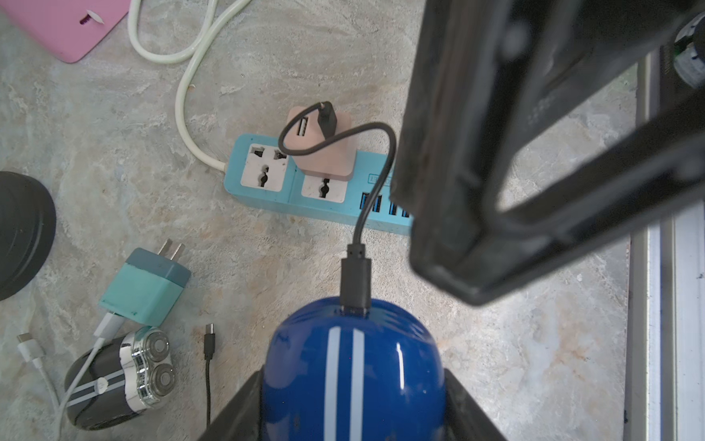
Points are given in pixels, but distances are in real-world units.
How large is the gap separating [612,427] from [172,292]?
1.079 feet

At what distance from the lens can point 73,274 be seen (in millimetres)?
228

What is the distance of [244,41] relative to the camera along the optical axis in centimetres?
26.7

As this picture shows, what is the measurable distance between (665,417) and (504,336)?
109 millimetres

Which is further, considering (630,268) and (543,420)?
(630,268)

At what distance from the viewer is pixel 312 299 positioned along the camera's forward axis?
211 millimetres

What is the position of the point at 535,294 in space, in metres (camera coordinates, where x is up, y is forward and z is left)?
(-0.053, 0.202, -0.139)

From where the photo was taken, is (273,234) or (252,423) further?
(273,234)

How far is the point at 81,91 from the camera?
266mm

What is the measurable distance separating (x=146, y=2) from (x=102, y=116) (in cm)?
12.3

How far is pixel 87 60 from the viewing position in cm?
27.3

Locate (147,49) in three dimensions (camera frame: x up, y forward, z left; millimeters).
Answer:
(158, 272, 203)

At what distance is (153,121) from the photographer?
254mm

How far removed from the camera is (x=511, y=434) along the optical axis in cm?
18.3

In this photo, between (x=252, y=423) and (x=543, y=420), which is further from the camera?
(x=543, y=420)

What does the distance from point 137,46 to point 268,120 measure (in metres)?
0.16

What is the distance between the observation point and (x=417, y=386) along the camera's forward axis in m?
0.07
